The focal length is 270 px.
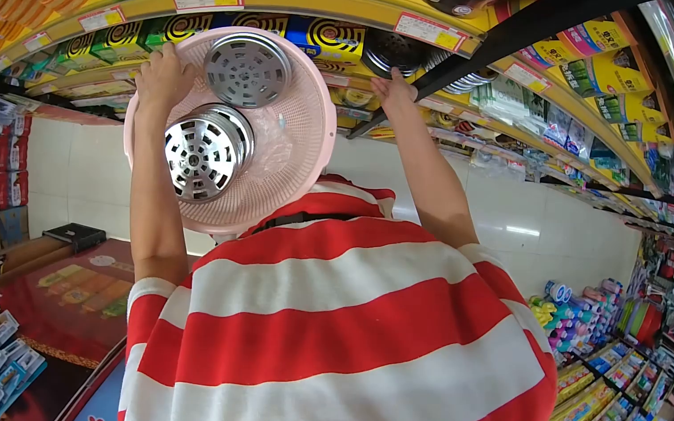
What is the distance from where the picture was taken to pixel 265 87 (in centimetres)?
39.6

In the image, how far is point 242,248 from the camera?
0.861ft

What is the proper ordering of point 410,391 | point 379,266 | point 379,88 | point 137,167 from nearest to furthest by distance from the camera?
point 410,391
point 379,266
point 137,167
point 379,88

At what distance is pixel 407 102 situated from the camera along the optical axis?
0.413 metres

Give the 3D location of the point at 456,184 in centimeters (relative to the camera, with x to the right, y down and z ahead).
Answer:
(17.2, -3.8, 36.6)

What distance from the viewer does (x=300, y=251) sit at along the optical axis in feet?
0.861

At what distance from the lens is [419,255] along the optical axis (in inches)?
9.49

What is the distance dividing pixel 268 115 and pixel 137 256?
0.319m

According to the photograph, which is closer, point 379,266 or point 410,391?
point 410,391

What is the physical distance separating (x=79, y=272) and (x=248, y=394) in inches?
47.90

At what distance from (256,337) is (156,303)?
11.7 centimetres

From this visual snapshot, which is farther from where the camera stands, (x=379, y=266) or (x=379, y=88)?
(x=379, y=88)

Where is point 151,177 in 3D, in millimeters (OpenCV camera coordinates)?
(-211, -40, 259)

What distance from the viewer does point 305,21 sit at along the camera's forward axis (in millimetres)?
391

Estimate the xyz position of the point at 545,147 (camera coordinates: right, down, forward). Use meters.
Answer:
(0.607, -0.184, 0.603)

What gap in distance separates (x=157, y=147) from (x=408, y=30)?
342 millimetres

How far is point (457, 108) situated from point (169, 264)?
0.650 meters

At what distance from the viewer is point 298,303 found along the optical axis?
0.210 metres

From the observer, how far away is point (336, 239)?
272mm

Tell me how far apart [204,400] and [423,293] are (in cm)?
18.1

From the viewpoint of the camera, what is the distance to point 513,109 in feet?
1.691

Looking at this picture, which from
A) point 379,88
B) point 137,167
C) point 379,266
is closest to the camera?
point 379,266
